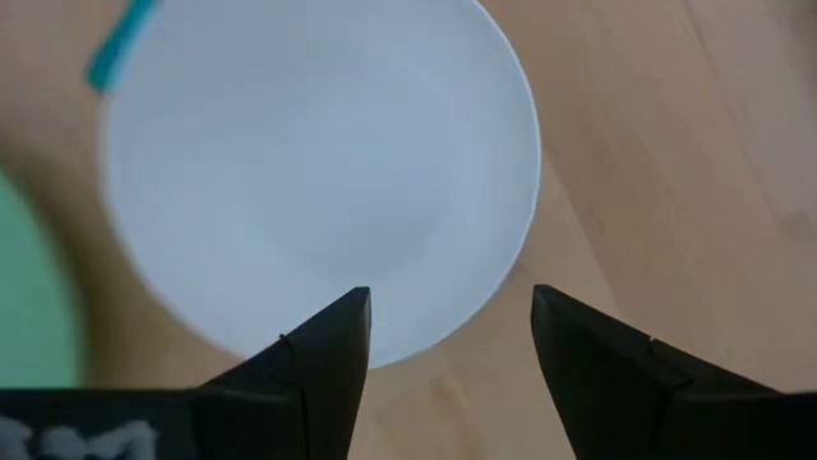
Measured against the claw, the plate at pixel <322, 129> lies left.
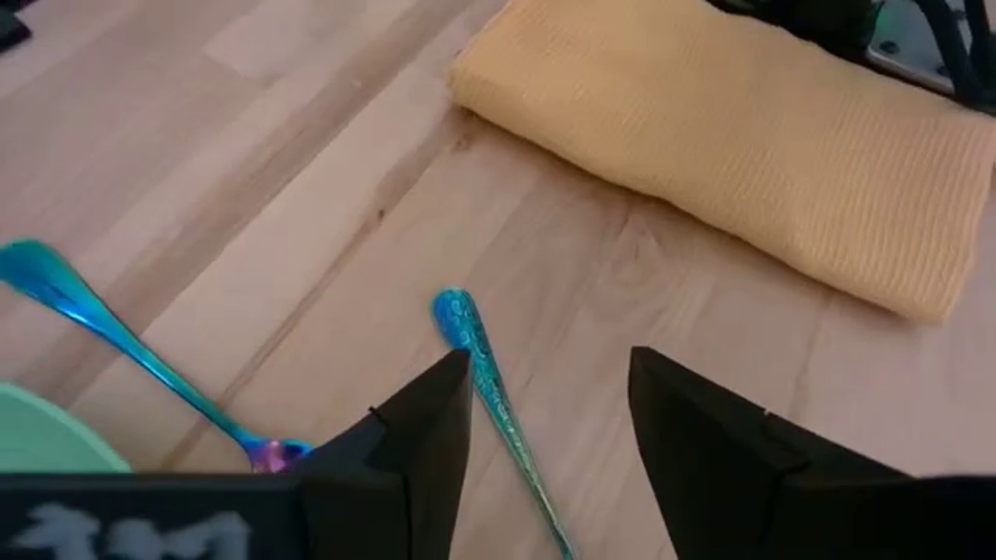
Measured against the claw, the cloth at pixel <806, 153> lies right.
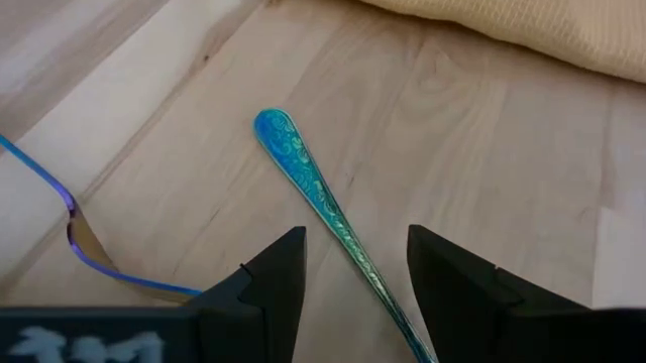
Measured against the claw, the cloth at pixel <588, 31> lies right.
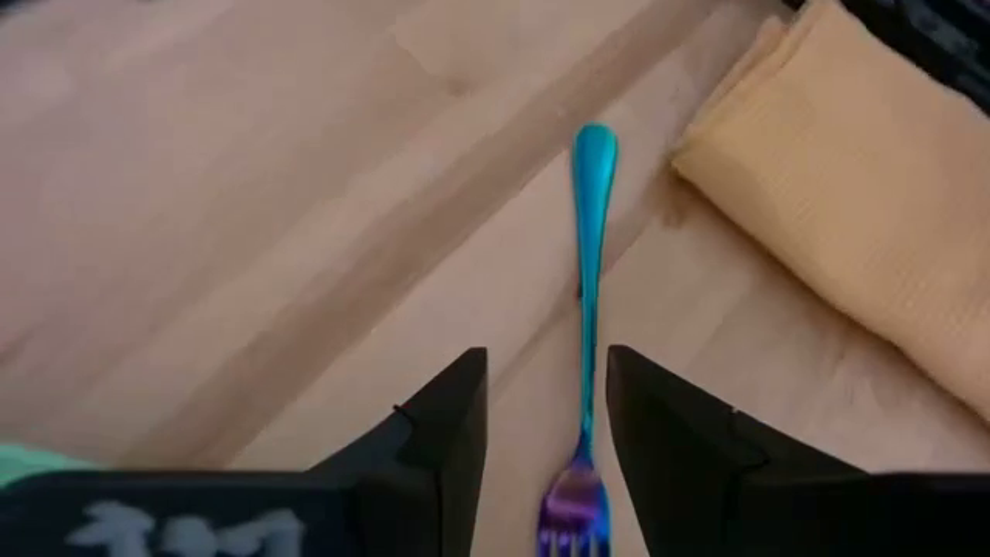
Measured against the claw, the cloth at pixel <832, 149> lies right.
